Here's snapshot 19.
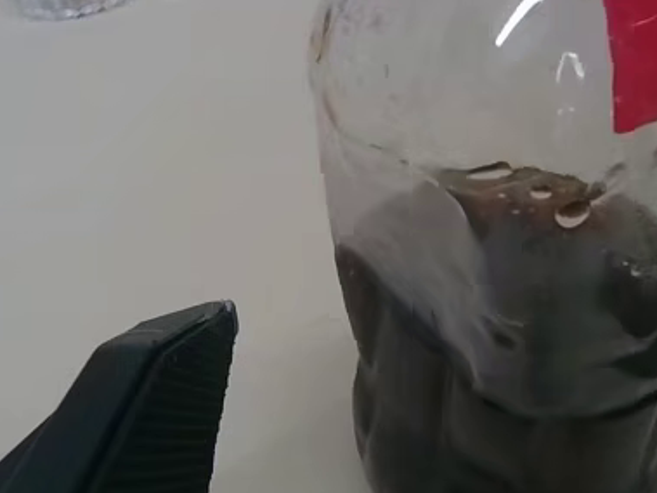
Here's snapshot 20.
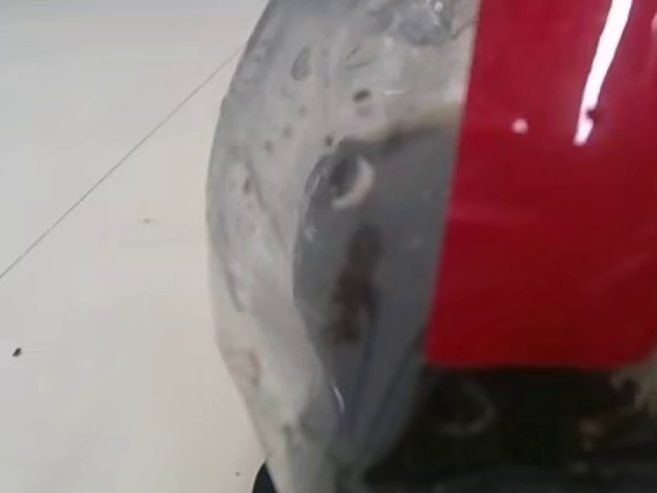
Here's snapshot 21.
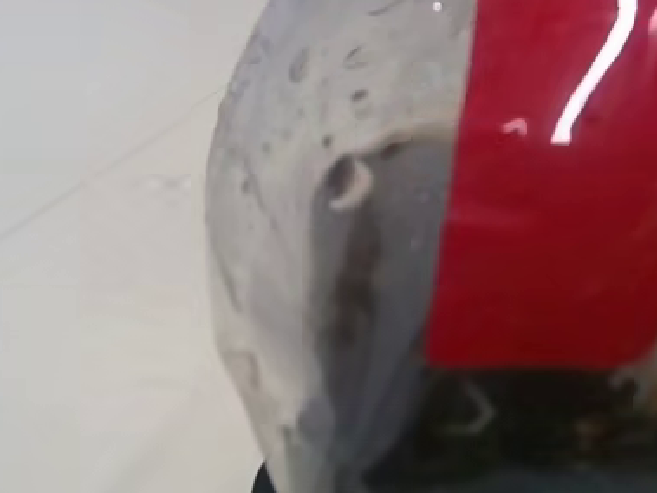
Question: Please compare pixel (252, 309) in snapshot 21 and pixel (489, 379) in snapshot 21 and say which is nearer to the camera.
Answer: Closer: pixel (489, 379) in snapshot 21

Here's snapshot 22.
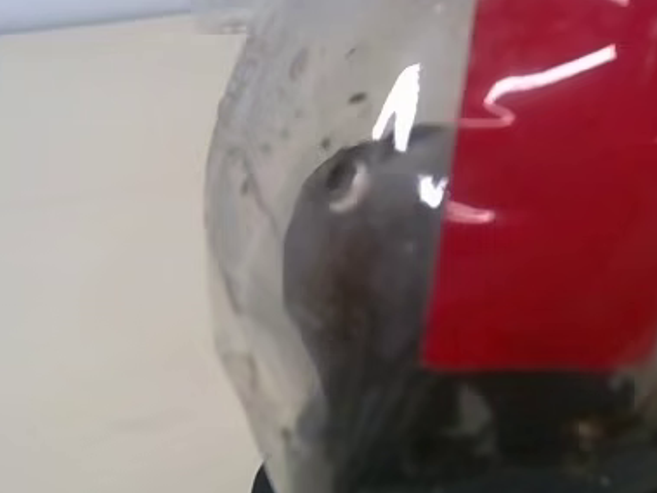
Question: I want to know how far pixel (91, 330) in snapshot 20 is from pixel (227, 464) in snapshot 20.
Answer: I get 0.073 metres.

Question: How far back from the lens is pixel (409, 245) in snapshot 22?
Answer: Close to 0.142 metres.

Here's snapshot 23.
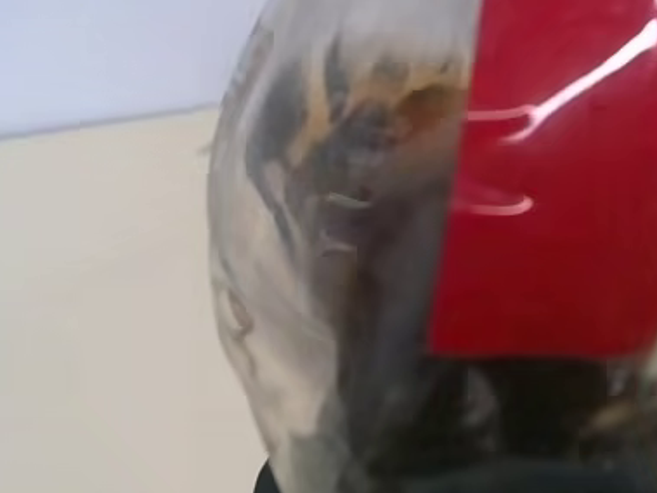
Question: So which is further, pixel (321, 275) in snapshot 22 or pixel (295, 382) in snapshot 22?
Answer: Pixel (321, 275) in snapshot 22 sits farther back.

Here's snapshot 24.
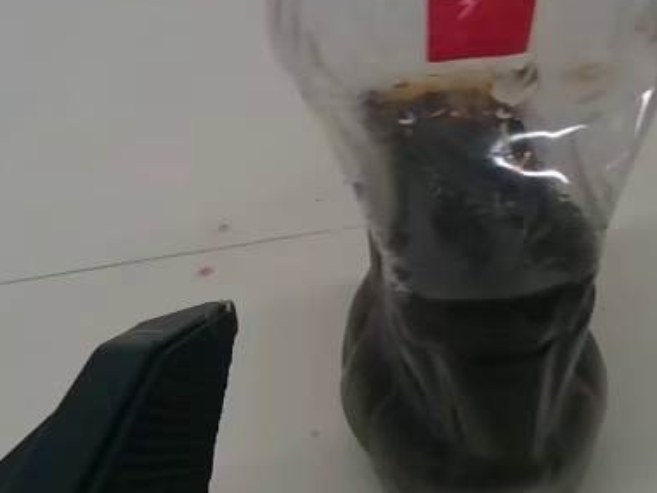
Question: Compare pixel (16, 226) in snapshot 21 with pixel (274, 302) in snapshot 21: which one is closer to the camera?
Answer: Should be pixel (274, 302) in snapshot 21.

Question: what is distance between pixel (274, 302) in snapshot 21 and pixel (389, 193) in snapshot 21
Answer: ~0.036 metres

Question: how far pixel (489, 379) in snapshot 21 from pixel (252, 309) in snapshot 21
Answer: They're about 0.044 metres apart.

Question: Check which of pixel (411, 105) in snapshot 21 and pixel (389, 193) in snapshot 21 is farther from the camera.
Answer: Pixel (411, 105) in snapshot 21.

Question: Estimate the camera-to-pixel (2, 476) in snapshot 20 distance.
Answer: Somewhere near 0.173 metres.

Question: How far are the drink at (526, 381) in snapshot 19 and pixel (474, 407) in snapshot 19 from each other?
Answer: Straight line: 0.009 metres.

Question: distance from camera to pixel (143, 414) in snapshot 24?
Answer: Roughly 0.072 metres.

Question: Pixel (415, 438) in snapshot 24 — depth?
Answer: That's 0.127 metres.

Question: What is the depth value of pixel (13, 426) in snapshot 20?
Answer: I'd estimate 0.187 metres.

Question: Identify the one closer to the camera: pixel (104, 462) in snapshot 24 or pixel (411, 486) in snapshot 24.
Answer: Closer: pixel (104, 462) in snapshot 24

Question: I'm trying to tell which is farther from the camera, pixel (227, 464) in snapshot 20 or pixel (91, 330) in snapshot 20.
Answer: Pixel (91, 330) in snapshot 20 lies farther out.

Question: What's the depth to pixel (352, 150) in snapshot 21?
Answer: 0.154 metres, roughly.

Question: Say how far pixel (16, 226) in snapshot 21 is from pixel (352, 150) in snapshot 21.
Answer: I'd say 0.132 metres.

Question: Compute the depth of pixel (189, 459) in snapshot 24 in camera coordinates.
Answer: About 0.083 metres from the camera.

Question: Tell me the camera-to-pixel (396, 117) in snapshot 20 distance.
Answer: 0.181 metres or so.

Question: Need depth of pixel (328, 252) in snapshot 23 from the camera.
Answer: Roughly 0.145 metres.

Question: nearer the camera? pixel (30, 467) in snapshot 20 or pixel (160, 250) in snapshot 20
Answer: It looks like pixel (30, 467) in snapshot 20 is nearer.

